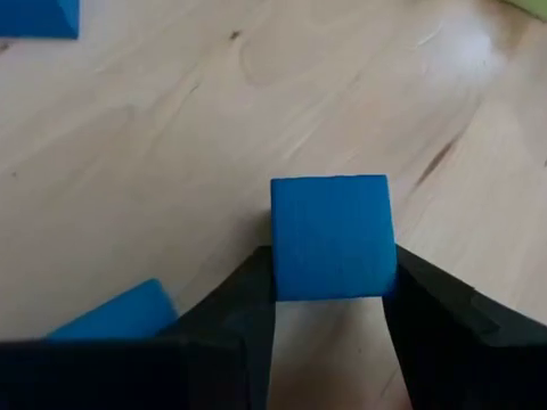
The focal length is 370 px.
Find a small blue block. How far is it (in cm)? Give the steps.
Pixel: (333, 246)
Opposite edges: (331, 176), (336, 297)
Size in pixels = √((336 − 331)² + (297 − 176)²) = 121 px
True size ≈ 2.9 cm
Distance = focal length × true size ÷ size in pixels = 370 × 2.9 ÷ 121 = 8.9 cm
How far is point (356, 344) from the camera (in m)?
0.11
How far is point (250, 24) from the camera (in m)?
0.14
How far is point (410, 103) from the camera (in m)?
0.14
